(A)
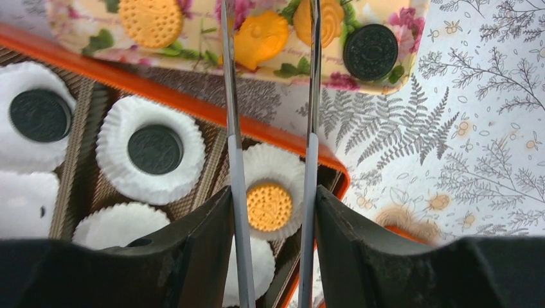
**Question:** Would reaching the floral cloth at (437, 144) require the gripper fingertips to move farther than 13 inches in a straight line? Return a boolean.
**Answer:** false

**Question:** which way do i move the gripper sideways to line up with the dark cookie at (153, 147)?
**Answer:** left

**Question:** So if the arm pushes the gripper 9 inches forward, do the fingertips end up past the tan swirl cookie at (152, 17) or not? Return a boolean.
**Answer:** true

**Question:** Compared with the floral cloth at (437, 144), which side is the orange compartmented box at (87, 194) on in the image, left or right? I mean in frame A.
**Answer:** left

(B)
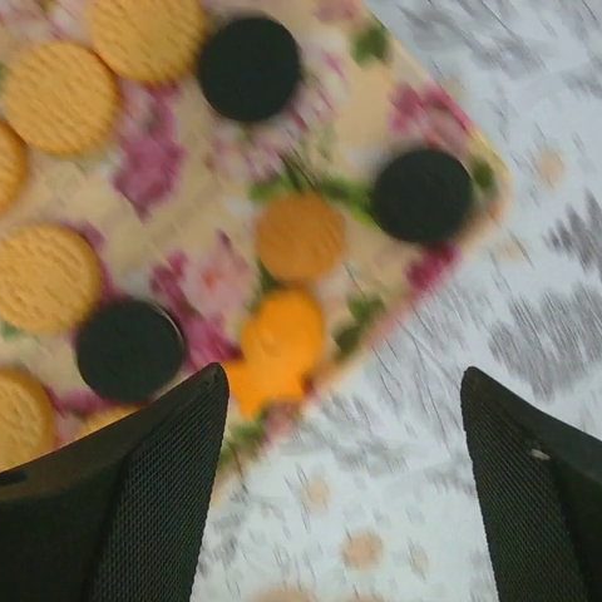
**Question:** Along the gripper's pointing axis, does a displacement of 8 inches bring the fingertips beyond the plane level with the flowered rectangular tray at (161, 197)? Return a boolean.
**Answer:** true

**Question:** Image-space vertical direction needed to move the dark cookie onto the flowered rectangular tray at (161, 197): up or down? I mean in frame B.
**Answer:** down

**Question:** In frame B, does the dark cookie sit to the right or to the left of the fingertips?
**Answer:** left

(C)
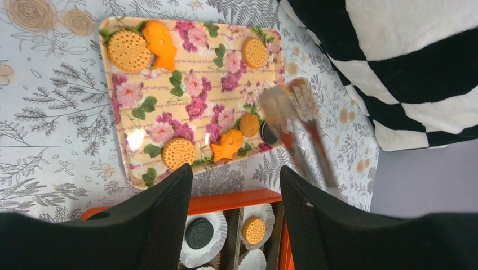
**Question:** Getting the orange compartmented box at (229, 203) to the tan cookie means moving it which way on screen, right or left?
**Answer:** left

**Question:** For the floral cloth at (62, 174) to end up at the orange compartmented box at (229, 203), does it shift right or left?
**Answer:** right

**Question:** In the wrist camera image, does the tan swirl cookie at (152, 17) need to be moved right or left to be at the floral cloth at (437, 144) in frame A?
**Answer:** right

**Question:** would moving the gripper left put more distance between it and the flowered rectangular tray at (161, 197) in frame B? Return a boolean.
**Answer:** false

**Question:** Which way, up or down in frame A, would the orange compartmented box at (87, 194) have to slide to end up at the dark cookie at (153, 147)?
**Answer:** up

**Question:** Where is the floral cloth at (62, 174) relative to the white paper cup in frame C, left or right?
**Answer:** left

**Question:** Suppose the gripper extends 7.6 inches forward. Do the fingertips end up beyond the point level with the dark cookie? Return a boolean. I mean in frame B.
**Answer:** true

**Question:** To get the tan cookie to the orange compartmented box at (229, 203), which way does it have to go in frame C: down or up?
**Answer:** down

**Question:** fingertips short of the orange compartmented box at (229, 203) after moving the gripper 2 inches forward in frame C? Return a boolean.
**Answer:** true

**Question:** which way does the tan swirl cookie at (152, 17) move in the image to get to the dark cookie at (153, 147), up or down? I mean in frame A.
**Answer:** down

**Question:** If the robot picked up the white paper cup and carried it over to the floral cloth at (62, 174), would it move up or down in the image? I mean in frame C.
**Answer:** up

